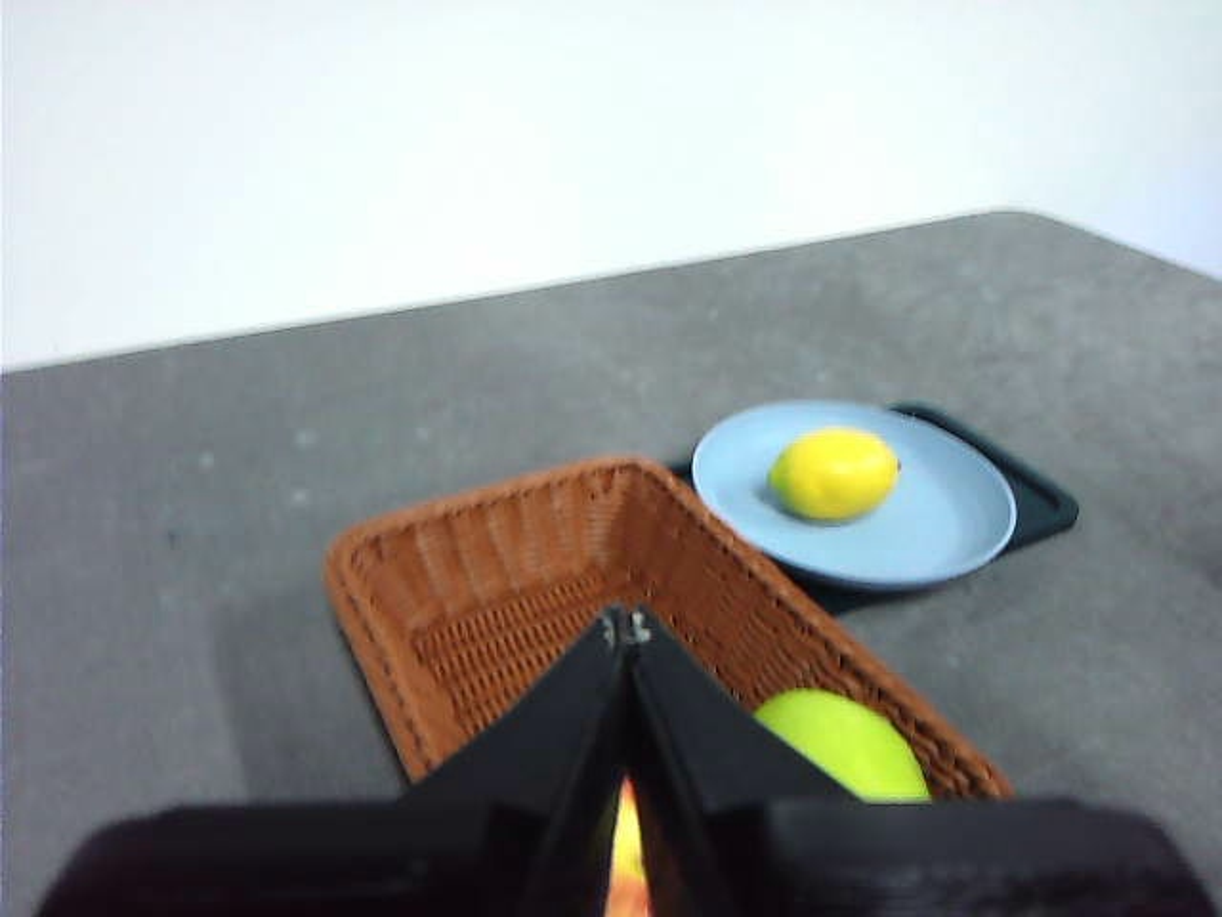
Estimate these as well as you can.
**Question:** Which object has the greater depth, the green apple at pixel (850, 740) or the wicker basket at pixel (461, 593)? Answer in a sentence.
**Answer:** Given the green apple at pixel (850, 740) and the wicker basket at pixel (461, 593), the farther one from the lens is the wicker basket.

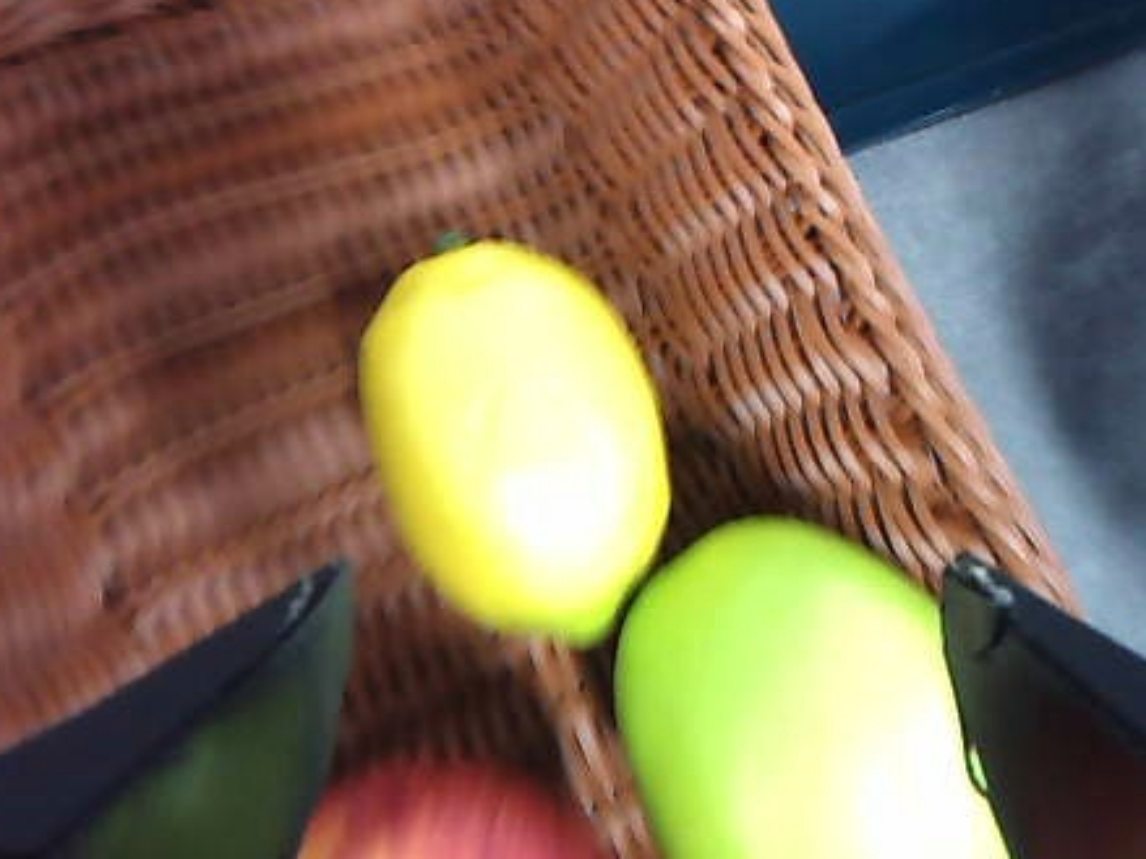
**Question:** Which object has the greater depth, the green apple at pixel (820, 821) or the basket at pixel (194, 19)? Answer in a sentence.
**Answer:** Given the green apple at pixel (820, 821) and the basket at pixel (194, 19), the farther one from the lens is the basket.

